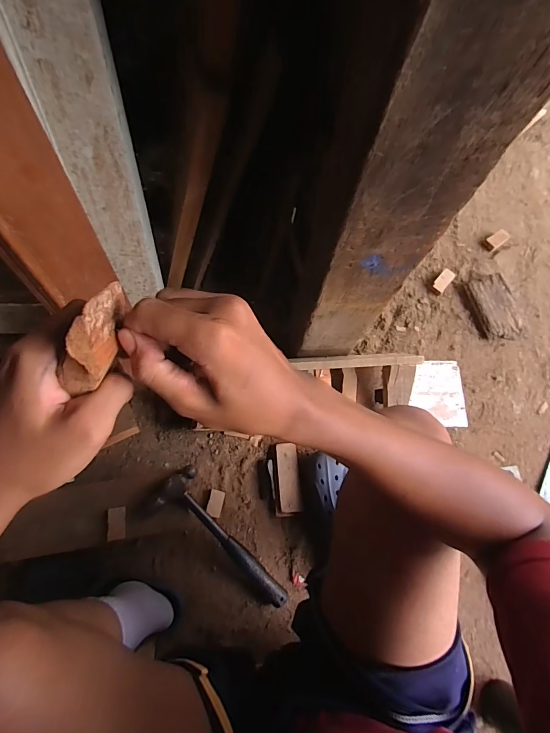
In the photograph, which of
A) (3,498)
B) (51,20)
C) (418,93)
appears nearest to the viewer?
(3,498)

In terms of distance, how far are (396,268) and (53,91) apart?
430mm

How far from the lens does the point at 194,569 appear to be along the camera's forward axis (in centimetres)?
70.5

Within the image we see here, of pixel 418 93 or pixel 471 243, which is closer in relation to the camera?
pixel 418 93

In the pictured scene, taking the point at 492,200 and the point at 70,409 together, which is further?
the point at 492,200

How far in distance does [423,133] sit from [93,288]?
0.446 m

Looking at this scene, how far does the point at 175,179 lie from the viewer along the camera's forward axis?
56.4 centimetres

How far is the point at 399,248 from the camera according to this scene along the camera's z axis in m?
0.419

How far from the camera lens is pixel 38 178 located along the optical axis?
1.215 feet

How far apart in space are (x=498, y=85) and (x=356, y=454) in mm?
253

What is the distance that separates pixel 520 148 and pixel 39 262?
1.237m

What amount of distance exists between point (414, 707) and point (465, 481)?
0.871ft

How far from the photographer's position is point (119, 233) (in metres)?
0.570

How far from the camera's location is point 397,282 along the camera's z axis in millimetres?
492

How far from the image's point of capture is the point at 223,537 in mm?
667

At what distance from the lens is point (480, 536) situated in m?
0.268

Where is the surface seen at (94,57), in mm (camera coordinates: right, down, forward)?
(-186, -317, 393)

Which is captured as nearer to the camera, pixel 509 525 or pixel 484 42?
pixel 484 42

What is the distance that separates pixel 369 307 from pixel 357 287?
7.3cm

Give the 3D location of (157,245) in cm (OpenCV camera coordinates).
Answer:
(-19.9, -20.3, 63.8)

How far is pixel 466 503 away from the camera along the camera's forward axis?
26.8 centimetres

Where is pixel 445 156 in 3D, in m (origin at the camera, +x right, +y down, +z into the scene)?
(0.131, -0.161, 0.294)

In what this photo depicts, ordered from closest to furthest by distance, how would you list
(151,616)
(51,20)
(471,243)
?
1. (51,20)
2. (151,616)
3. (471,243)
